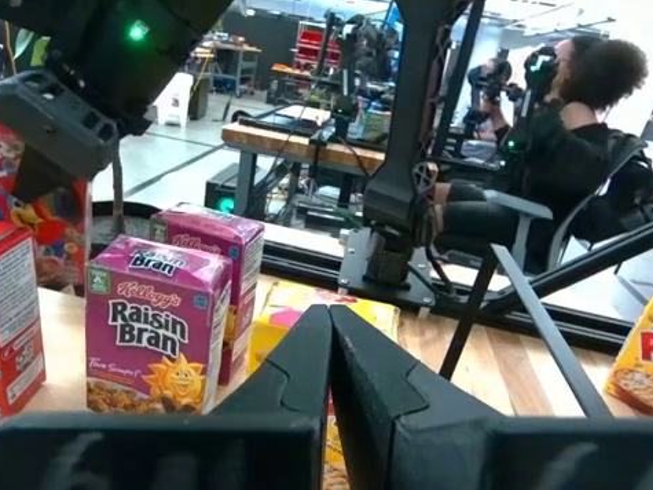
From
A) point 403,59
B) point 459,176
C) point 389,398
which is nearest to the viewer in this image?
point 389,398

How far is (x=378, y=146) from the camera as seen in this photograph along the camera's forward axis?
64.38 inches

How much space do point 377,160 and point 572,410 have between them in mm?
1157

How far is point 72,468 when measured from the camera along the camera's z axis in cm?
3.4

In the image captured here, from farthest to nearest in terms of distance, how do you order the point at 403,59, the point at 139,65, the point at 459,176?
the point at 459,176 > the point at 403,59 > the point at 139,65

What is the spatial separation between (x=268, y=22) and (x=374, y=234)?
4.914 metres

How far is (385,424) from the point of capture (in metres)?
0.064

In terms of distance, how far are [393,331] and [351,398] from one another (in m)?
0.153

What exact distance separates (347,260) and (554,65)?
1.172 meters

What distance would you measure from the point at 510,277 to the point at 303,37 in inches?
198.59

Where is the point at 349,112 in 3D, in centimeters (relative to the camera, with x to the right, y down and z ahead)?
(8.0, -47.4, 160.7)

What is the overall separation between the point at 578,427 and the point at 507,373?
522mm

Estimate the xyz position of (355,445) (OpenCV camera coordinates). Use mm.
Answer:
(5, 36, 79)

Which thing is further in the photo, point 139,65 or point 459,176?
point 459,176

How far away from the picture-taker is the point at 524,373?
516mm

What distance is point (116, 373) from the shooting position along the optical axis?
253 millimetres

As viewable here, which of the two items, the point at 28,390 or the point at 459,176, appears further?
the point at 459,176

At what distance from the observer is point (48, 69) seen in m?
0.238

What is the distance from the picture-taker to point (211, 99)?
5.503m

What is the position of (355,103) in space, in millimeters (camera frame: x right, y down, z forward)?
(101, -508, 1621)

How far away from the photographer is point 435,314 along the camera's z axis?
0.597m

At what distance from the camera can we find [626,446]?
3.8cm

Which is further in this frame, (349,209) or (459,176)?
(349,209)
